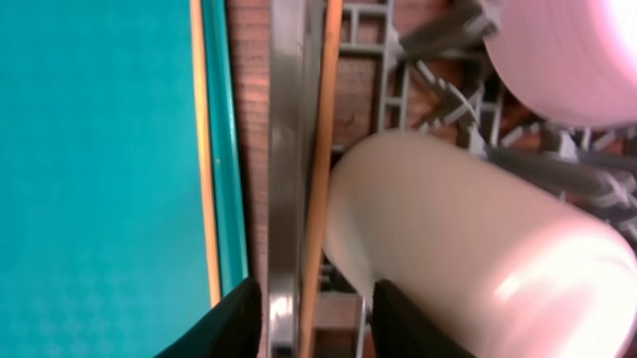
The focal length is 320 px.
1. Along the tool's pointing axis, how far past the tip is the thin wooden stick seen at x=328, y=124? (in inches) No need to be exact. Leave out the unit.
3
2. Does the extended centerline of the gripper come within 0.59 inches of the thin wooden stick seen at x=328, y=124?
No
